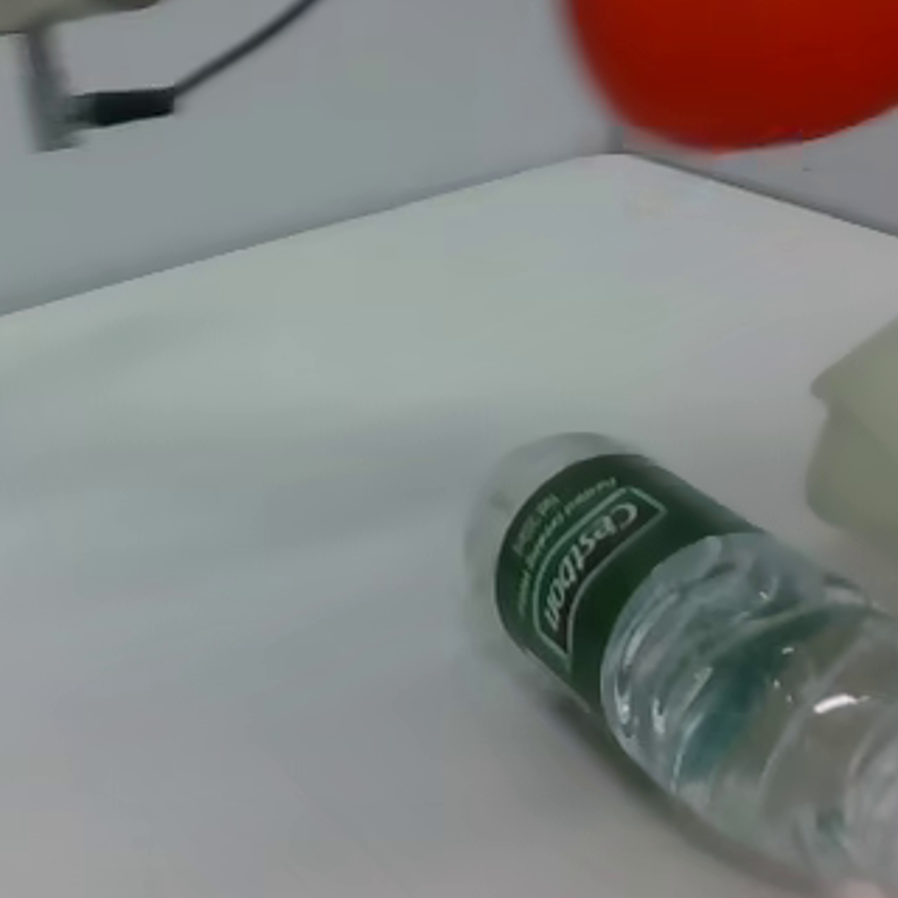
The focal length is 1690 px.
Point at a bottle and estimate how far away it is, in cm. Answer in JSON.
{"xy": [747, 674], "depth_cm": 35.0}
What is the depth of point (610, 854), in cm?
37.5
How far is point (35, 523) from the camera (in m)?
0.592
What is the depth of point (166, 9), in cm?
82.2
